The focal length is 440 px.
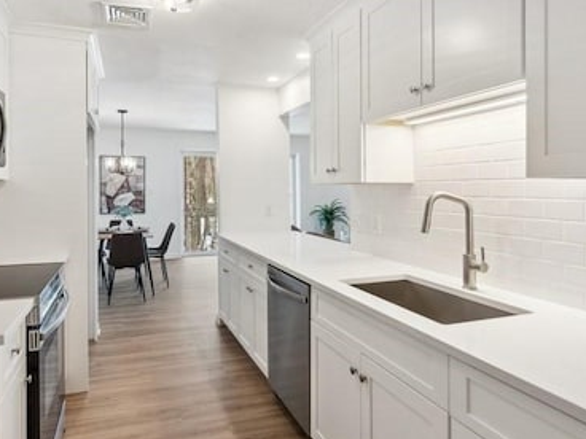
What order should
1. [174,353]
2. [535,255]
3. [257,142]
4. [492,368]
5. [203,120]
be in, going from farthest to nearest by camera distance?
[203,120] → [257,142] → [174,353] → [535,255] → [492,368]

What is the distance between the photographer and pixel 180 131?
7.76 m

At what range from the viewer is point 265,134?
4277mm

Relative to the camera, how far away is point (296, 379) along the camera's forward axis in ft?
7.79

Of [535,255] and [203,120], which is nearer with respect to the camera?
[535,255]

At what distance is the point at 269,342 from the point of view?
274 cm

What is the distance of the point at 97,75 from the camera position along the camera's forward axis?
355 centimetres

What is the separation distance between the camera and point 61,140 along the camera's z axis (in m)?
2.68

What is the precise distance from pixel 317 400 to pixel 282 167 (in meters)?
2.57

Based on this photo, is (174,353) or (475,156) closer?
(475,156)

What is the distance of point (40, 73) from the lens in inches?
103

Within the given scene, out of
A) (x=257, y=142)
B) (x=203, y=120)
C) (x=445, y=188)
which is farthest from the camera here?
(x=203, y=120)

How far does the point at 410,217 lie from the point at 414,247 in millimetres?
170

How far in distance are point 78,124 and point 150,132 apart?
5103 millimetres

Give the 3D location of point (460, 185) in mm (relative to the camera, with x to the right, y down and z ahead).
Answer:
(779, -169, 2116)

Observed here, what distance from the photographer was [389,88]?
207 centimetres

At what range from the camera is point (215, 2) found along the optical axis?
7.65ft

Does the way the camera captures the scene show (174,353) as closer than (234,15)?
No

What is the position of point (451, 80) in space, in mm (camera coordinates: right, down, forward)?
(604, -542, 1702)

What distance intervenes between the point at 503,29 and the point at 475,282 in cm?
103

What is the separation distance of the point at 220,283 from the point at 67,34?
2.46 metres

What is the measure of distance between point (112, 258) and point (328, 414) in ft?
12.0

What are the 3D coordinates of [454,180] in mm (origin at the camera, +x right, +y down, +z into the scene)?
(765, -195, 2156)
